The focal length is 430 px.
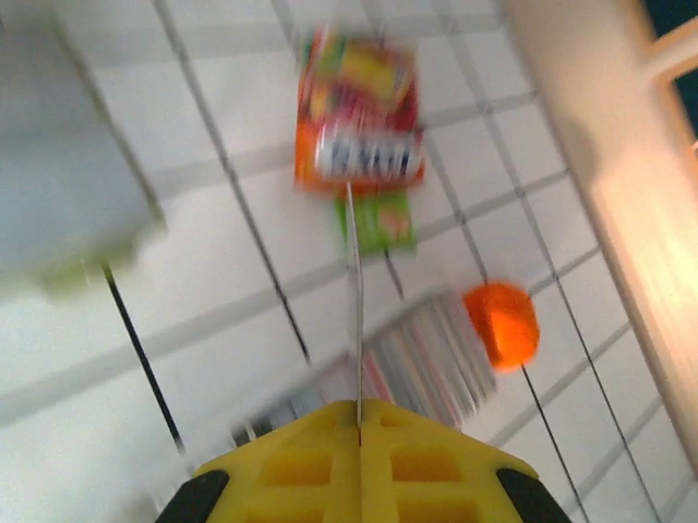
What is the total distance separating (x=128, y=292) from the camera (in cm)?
26.7

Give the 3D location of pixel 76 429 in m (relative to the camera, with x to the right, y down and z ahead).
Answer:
(-0.153, 0.092, 0.241)

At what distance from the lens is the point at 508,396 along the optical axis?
0.400 metres

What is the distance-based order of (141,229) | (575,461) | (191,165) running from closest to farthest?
(141,229)
(191,165)
(575,461)

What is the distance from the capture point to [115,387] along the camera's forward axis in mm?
253

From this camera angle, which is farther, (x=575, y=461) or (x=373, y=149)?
(x=575, y=461)

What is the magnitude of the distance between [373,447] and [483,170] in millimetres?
418

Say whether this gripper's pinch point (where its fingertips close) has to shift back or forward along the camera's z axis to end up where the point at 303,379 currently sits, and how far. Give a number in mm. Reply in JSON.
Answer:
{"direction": "forward", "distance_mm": 215}

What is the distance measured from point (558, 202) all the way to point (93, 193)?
0.462 m

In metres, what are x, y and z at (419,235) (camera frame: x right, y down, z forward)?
(0.063, -0.027, 0.386)

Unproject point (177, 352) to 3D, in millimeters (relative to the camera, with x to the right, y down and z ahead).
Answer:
(-109, 55, 274)

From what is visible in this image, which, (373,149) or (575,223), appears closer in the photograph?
(373,149)

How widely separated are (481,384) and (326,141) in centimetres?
21.1

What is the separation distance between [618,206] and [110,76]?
0.542 metres

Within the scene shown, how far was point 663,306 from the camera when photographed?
1.687 feet

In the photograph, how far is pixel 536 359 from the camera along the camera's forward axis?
16.80 inches

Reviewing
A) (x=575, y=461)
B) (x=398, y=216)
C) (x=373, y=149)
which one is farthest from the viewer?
(x=575, y=461)

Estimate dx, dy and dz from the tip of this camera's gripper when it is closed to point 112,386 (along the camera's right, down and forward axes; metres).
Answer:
(-0.142, 0.037, 0.160)

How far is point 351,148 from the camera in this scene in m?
0.320

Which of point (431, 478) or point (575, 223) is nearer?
point (431, 478)

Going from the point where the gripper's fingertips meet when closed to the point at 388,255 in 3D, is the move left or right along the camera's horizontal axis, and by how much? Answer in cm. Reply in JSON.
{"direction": "right", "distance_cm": 3.2}

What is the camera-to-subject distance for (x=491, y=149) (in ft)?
1.493

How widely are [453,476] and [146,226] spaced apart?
0.261m

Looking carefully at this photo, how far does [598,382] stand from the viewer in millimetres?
466

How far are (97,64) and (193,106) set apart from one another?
0.064 meters

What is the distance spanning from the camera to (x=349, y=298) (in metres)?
0.340

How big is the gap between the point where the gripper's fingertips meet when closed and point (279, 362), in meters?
0.219
